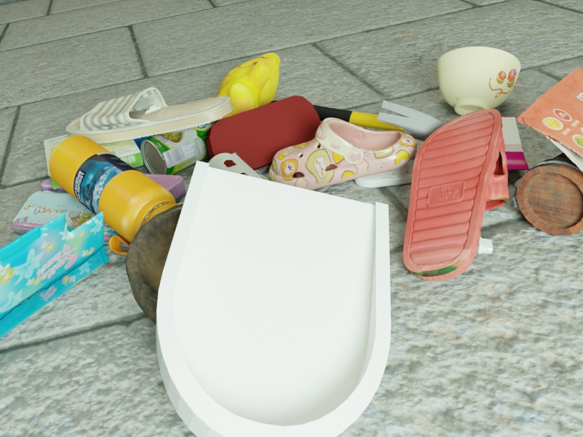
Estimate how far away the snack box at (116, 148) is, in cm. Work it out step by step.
Opposite edges: (47, 169), (137, 145)
Actual size parallel to the image plane ~ 14.3 cm
Apparent size = sqrt((137 - 47)**2 + (169 - 145)**2) = 93 px
Focal length ~ 600 px
Distance from the camera = focal length * actual size / apparent size = 600 * 14.3 / 93 = 92.3 cm
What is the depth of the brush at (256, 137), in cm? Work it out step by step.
Opposite edges: (208, 154), (319, 116)
Actual size parallel to the image plane ~ 17.1 cm
Apparent size = sqrt((319 - 208)**2 + (154 - 116)**2) = 117 px
Distance from the camera = focal length * actual size / apparent size = 600 * 17.1 / 117 = 87.7 cm
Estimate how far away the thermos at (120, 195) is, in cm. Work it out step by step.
Opposite edges: (64, 139), (144, 225)
Actual size parallel to the image plane ~ 14.5 cm
Apparent size = sqrt((144 - 64)**2 + (225 - 139)**2) = 117 px
Distance from the camera = focal length * actual size / apparent size = 600 * 14.5 / 117 = 74.4 cm
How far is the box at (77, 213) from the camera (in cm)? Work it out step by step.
Opposite edges: (22, 204), (182, 195)
Actual size parallel to the image plane ~ 22.1 cm
Apparent size = sqrt((182 - 22)**2 + (204 - 195)**2) = 160 px
Distance from the camera = focal length * actual size / apparent size = 600 * 22.1 / 160 = 82.9 cm
